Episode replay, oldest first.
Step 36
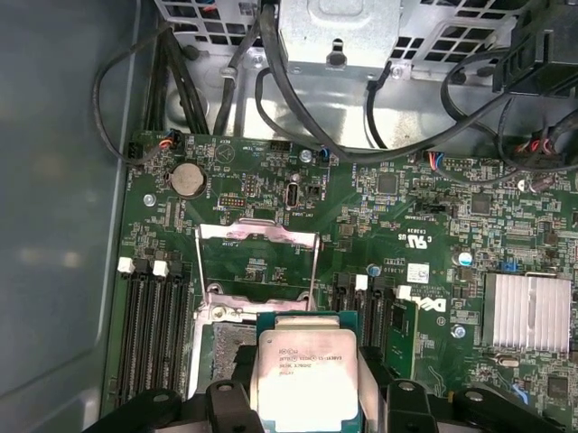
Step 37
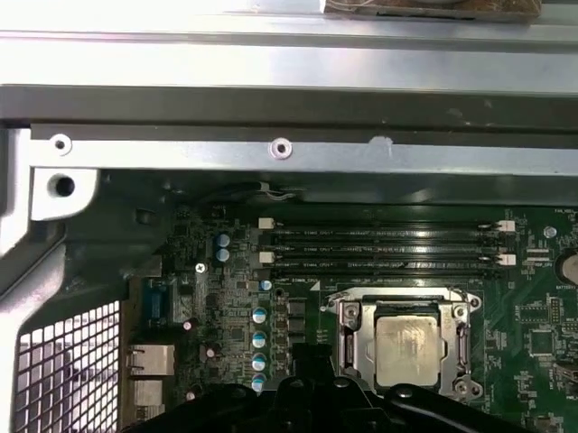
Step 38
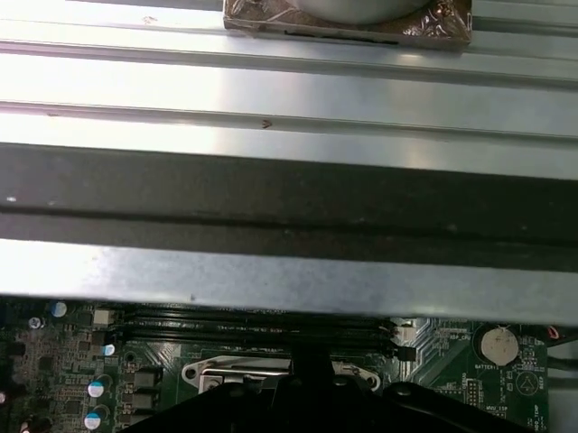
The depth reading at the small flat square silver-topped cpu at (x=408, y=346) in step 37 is 220 millimetres.
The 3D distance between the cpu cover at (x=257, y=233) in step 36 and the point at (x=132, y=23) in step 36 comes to 151 millimetres.
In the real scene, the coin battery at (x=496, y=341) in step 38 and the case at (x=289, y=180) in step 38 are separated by 189 millimetres, point to point.
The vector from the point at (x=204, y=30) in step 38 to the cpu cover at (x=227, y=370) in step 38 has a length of 208 millimetres.
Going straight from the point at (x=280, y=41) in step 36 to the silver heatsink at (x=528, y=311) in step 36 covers 198 millimetres.
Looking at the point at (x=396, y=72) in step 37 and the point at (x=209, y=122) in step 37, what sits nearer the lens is the point at (x=209, y=122) in step 37.
